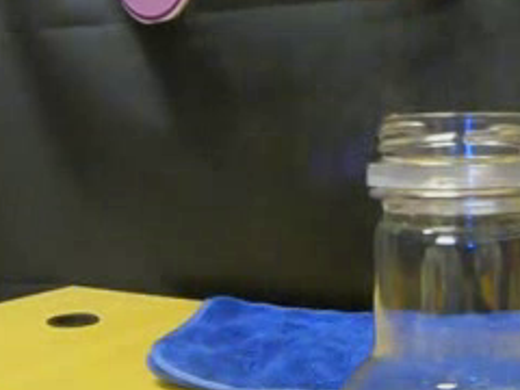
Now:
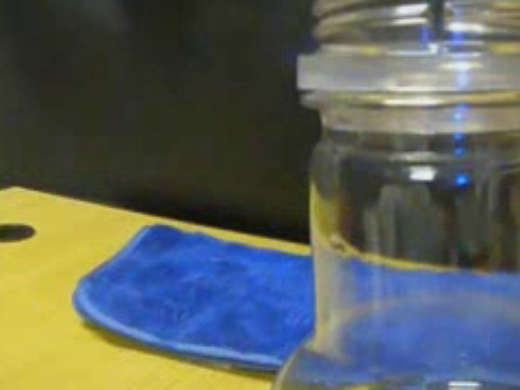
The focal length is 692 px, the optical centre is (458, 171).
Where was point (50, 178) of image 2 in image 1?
[106, 277]
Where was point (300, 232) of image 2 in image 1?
[358, 293]
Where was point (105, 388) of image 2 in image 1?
out of view
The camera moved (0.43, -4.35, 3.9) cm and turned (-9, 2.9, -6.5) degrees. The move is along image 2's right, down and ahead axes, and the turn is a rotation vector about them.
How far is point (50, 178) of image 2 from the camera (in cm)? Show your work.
In image 1: (106, 277)
Lens distortion: too large to triangulate
Estimated depth: about 69.4 cm
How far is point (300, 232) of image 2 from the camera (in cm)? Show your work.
In image 1: (358, 293)
Lens distortion: too large to triangulate
Estimated depth: about 65.7 cm
